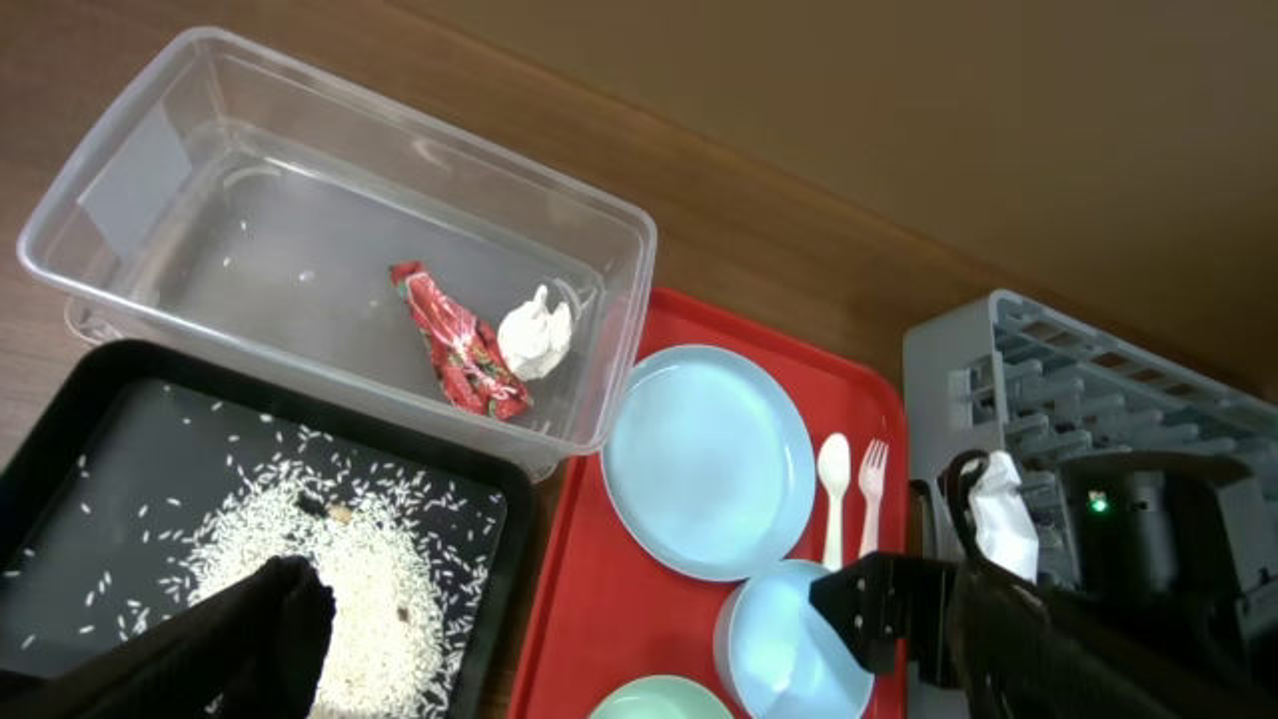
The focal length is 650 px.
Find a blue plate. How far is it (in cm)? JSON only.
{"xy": [707, 450], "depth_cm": 51.9}
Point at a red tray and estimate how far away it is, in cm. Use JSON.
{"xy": [624, 612], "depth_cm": 45.4}
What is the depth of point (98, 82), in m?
0.451
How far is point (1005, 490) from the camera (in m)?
0.382
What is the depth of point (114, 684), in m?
0.060
